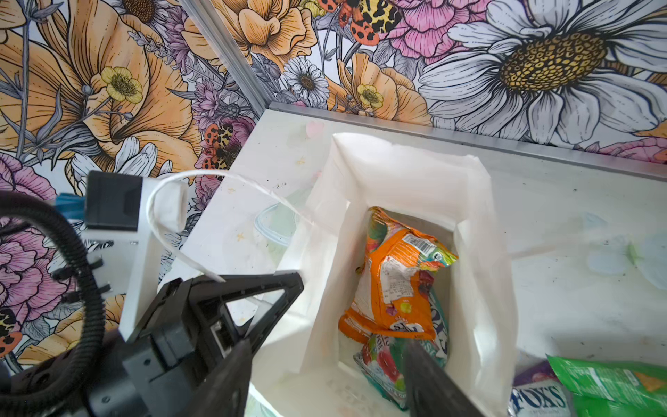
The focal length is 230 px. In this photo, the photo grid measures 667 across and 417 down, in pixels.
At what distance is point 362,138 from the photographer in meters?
0.200

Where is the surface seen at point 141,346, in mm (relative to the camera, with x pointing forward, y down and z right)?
(117, 59, -93)

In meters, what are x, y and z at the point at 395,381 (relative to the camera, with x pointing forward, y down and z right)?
(0.299, 0.192, 0.088)

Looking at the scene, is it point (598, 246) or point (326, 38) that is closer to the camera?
point (598, 246)

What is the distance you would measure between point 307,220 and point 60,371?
6.74 inches

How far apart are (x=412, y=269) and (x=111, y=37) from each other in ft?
2.049

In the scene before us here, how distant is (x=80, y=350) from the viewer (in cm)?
13.0

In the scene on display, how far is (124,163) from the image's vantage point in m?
0.490

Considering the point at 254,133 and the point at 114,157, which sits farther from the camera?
the point at 254,133

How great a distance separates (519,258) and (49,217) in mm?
494

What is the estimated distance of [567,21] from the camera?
0.273m

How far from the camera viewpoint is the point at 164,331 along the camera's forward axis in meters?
0.122

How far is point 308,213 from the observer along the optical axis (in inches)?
7.94

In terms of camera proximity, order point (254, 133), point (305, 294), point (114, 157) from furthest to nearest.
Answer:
1. point (254, 133)
2. point (114, 157)
3. point (305, 294)

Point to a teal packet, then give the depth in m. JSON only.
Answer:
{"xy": [387, 368], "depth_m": 0.299}

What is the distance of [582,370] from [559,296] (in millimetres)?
93

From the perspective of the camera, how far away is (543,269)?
1.112 ft

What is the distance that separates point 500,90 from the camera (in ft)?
1.223

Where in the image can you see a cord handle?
(151, 209)
